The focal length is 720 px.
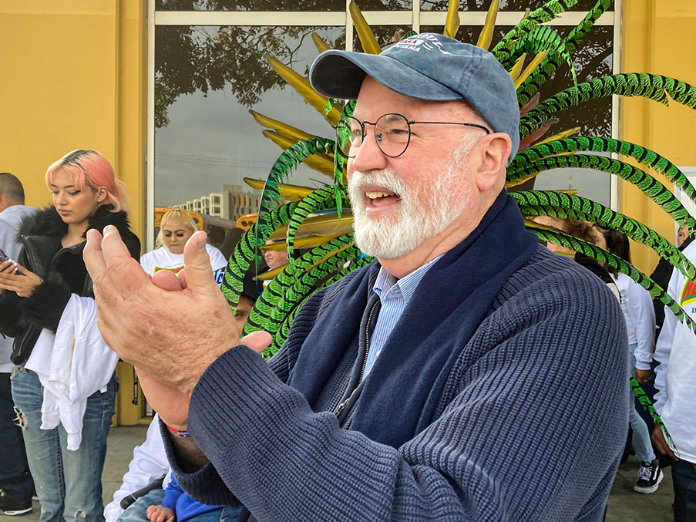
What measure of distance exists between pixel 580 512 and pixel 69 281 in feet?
11.0

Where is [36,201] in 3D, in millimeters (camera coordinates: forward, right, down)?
(6647, -2851, -543)

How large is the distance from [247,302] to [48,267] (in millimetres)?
1113

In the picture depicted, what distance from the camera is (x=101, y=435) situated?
400 cm

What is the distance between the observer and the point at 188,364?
1066mm

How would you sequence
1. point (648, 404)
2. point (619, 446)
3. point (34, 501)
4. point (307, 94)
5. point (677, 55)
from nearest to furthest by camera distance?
1. point (619, 446)
2. point (648, 404)
3. point (307, 94)
4. point (34, 501)
5. point (677, 55)

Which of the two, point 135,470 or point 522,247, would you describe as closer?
point 522,247

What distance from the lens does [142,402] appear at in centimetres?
690

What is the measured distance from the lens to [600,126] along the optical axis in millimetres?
6652

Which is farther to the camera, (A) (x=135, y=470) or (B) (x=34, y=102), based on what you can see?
(B) (x=34, y=102)

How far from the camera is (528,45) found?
1.92 m

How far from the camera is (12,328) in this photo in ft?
13.4

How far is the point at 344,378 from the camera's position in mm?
1478

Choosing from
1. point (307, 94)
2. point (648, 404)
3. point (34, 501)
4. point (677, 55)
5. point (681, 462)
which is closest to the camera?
point (648, 404)

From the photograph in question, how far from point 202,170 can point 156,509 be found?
421 centimetres

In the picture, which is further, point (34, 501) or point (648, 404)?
point (34, 501)

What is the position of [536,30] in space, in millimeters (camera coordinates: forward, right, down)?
(1897, 493, -604)

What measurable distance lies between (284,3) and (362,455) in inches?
250

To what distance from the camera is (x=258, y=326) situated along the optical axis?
1983 millimetres

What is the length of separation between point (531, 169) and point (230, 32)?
535cm

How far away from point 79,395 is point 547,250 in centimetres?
309

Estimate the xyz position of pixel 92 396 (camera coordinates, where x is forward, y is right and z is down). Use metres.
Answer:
(4.00, -1.41, 0.75)

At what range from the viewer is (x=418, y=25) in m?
6.65
